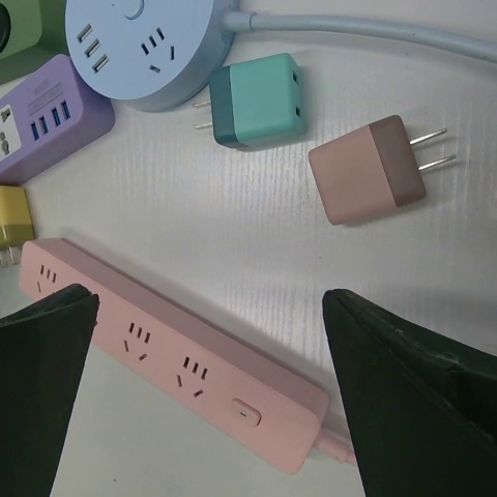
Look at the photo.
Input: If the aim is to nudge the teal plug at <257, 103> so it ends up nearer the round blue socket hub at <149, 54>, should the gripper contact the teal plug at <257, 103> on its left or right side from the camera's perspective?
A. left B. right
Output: B
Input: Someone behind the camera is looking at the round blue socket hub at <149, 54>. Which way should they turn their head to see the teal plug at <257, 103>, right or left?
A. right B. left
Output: A
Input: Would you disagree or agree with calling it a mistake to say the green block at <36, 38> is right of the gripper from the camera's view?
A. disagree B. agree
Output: B
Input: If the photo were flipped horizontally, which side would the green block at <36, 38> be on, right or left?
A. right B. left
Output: A
